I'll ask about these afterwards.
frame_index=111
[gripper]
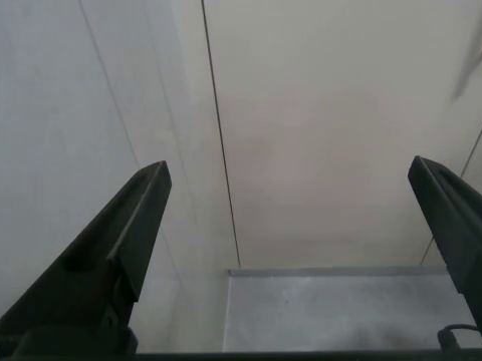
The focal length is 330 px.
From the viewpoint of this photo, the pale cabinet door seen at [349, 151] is 19.0 in away.
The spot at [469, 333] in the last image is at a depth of 25.8 in.
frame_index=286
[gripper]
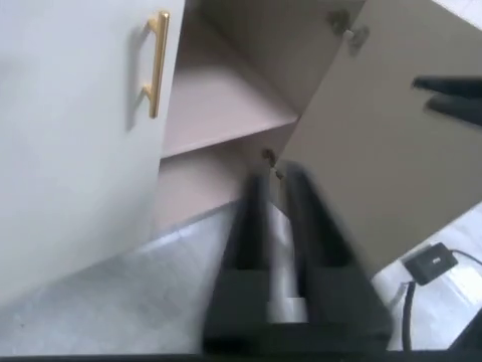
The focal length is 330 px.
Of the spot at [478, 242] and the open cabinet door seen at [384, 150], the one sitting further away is the spot at [478, 242].
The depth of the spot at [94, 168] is 18.8 in.
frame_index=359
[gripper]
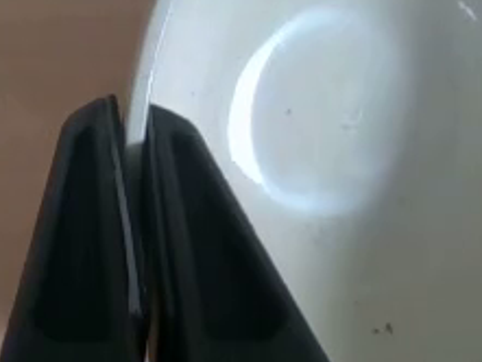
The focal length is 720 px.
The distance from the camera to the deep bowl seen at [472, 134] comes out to 7.4 in.
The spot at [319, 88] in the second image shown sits 28.4 in from the camera.
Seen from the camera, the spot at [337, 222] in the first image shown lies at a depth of 23.3 in.
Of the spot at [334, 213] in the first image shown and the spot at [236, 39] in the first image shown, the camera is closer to the spot at [236, 39] in the first image shown.
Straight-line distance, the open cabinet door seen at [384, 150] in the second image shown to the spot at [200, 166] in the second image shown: 20.3 in.
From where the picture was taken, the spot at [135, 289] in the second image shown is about 32.1 in away.
